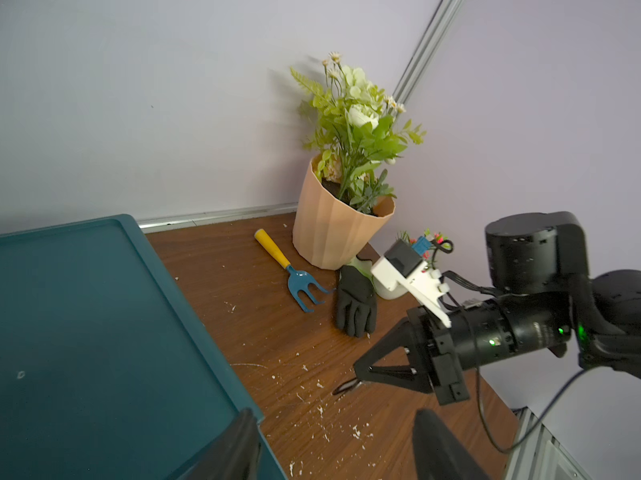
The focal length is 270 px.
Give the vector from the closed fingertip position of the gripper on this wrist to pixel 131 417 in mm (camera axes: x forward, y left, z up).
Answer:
(66, 116, -40)

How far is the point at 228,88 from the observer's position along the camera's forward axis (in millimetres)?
444

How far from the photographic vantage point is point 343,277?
0.601m

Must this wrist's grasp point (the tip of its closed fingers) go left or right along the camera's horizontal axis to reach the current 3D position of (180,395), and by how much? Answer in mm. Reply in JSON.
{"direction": "left", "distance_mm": 95}

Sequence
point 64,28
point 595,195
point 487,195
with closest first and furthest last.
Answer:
point 64,28 < point 595,195 < point 487,195

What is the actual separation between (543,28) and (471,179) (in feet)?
0.831

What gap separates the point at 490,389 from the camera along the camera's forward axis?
58.3 cm

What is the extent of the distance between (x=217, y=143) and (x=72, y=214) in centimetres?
24.0

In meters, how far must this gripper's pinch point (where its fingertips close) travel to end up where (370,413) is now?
0.418

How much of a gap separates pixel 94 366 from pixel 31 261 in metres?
0.087

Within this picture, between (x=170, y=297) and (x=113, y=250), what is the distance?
0.193ft

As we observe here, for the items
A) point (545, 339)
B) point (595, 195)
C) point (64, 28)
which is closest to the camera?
point (545, 339)

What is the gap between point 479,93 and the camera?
558 mm

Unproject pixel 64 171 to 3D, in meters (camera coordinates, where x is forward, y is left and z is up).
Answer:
(0.396, 0.348, 0.086)

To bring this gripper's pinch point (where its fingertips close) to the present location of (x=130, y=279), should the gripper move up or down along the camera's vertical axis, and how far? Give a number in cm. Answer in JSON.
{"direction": "up", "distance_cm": 2.8}

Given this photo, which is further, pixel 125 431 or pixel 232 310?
pixel 232 310

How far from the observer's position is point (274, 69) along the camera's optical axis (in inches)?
18.25

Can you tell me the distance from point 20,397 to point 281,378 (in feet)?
1.048

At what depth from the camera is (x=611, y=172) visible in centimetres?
43.8

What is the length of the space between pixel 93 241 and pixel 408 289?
0.272 meters

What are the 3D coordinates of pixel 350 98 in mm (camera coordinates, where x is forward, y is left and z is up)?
(434, -49, 204)

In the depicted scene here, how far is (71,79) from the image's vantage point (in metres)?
0.339

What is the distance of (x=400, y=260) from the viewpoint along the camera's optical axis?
0.269 metres

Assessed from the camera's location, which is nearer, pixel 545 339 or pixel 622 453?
pixel 545 339

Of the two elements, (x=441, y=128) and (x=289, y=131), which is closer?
(x=289, y=131)

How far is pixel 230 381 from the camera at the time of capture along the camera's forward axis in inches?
7.34

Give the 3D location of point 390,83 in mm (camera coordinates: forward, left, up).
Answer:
(639, -164, 334)
